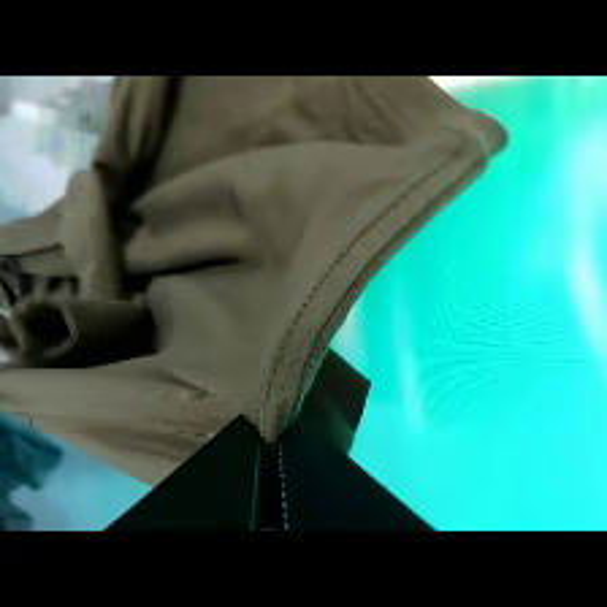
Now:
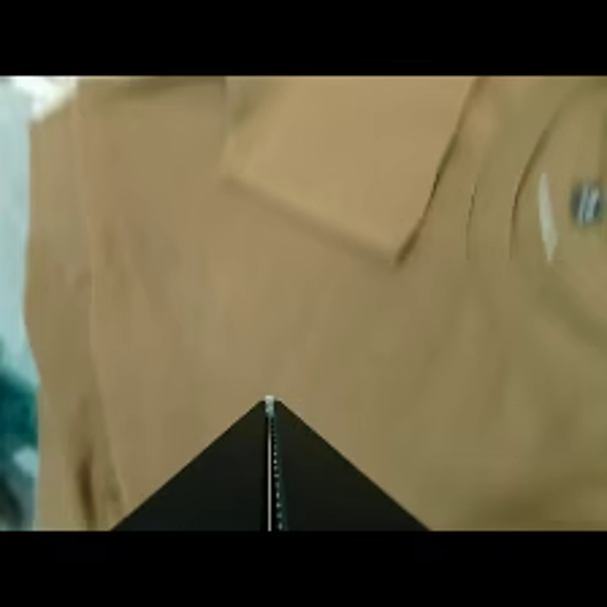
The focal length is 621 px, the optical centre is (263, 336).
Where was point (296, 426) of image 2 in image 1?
on the gripper
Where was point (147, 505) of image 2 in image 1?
on the gripper
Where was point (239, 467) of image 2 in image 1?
on the gripper
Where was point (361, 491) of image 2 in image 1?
on the gripper
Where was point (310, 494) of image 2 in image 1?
on the gripper
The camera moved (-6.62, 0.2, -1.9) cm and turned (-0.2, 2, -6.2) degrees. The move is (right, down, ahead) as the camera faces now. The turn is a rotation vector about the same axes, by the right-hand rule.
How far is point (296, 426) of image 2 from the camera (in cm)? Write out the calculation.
Match in image 1: it moves with the camera, so can't triangulate
Depth by eye ≈ 15.2 cm
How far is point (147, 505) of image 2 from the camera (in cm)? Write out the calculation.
Match in image 1: it moves with the camera, so can't triangulate
Depth by eye ≈ 11.1 cm
